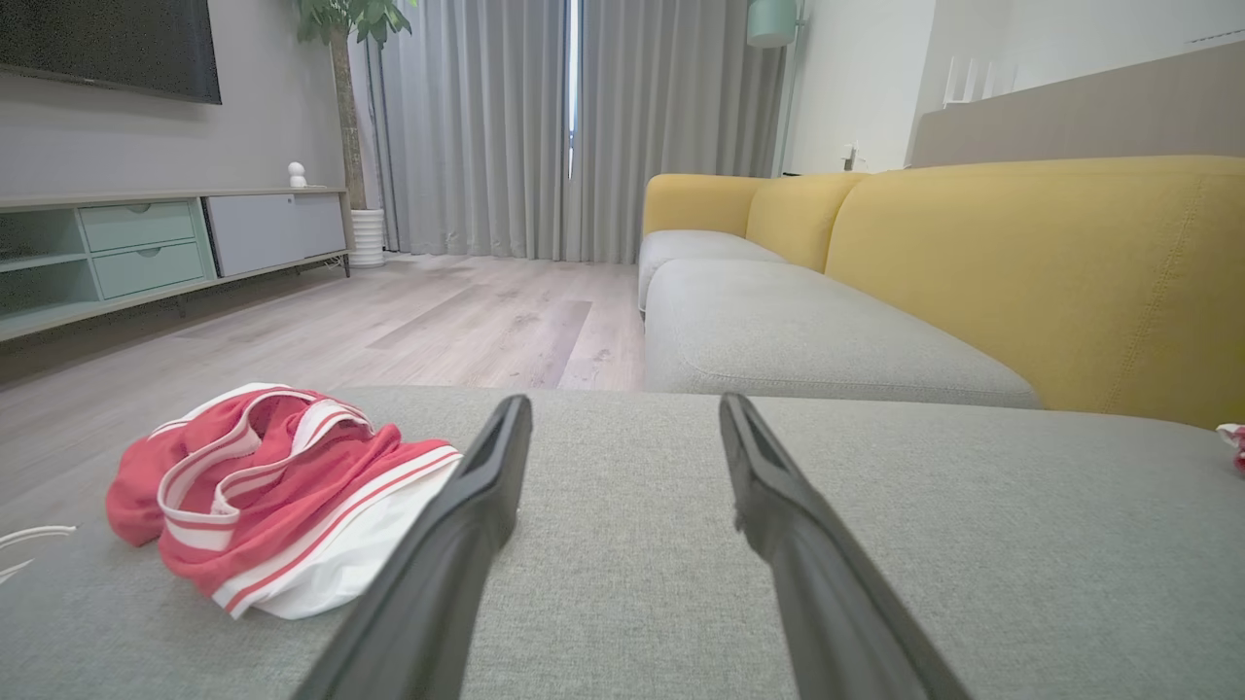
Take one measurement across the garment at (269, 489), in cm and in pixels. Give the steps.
True size: about 13.2 cm
Endpoints: (199, 589), (333, 400)
Size in the image = sqrt((333 - 199)^2 + (589 - 400)^2) = 232 px
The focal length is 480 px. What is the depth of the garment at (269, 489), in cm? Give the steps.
Distance = focal length * true size / size in the image = 480 * 13.2 / 232 = 27.3 cm
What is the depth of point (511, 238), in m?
3.710
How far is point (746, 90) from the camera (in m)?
3.346
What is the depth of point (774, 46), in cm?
294.0
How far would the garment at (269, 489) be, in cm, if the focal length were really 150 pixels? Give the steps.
Distance = focal length * true size / size in the image = 150 * 13.2 / 232 = 8.5 cm
